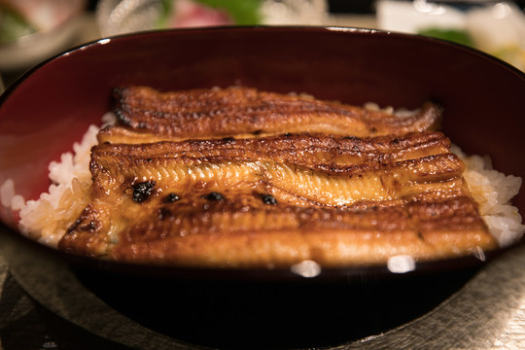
Of the point at (218,41) and the grilled eel fillet at (277,201), is the latter farther from the camera? Format: JSON

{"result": false}

Of the point at (150,272) and the point at (134,69), is the latter farther from the camera? Format: JSON

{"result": true}

Tell me if the point at (236,31) is nearer to the camera than 10 cm. Format: JSON

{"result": false}

Length of the straight line joining the point at (134,69) and the grilled eel fillet at (277,201)? I need it in cm. Format: JSON

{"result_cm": 7.9}

